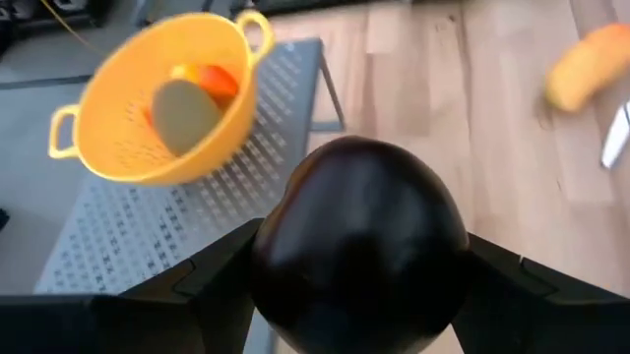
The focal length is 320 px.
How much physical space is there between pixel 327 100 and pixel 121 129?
0.931 ft

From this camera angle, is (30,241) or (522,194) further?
(30,241)

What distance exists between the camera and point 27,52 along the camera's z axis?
2.551 metres

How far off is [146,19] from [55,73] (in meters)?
0.791

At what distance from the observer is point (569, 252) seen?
12.53 inches

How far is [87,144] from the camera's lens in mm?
241

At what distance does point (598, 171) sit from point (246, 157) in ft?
1.223

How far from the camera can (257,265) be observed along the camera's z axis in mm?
81

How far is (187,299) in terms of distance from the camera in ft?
0.186

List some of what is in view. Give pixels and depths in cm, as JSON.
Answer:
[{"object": "glossy dark ball", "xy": [359, 245], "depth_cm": 7.1}]

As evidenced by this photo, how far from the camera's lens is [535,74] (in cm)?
40.7

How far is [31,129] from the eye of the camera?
2.132m

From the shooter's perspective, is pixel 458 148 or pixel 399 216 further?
pixel 458 148

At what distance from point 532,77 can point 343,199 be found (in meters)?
0.451

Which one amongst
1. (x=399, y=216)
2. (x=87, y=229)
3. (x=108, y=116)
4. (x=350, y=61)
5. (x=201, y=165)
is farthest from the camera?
(x=350, y=61)

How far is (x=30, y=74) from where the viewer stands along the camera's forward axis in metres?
2.411

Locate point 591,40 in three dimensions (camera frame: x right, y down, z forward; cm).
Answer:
(30.9, -15.7, 35.7)

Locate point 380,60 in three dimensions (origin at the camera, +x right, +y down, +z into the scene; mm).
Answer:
(96, -182, 484)
